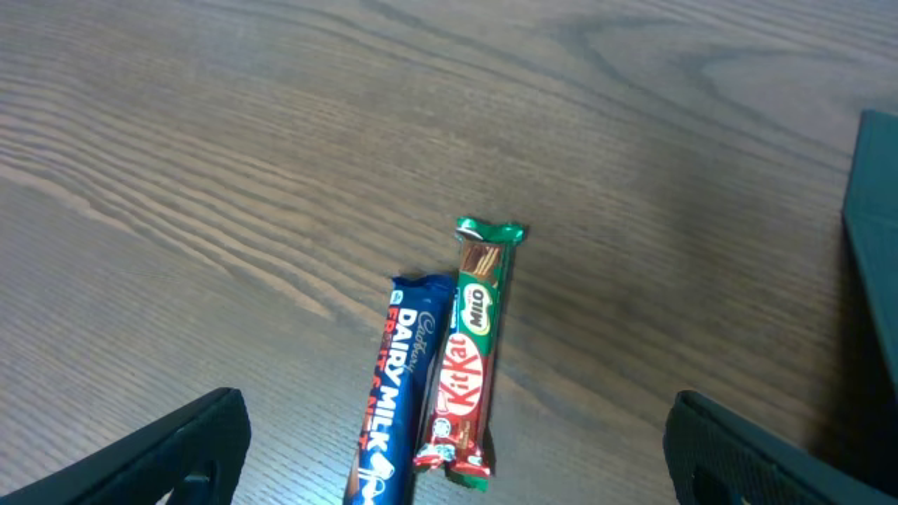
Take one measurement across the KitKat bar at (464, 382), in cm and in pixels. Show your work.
Physical size ≈ 13.6 cm
Endpoints: (451, 476), (486, 225)
Size in the image = √((486 − 451)² + (476 − 225)²) = 253 px
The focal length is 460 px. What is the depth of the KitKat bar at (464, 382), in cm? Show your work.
Depth = focal length × physical size / size in the image = 460 × 13.6 / 253 = 24.7 cm
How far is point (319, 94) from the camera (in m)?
0.33
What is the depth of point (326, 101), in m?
0.33
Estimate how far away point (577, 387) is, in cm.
24.8
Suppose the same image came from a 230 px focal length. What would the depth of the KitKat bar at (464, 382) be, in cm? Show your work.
Depth = focal length × physical size / size in the image = 230 × 13.6 / 253 = 12.4 cm
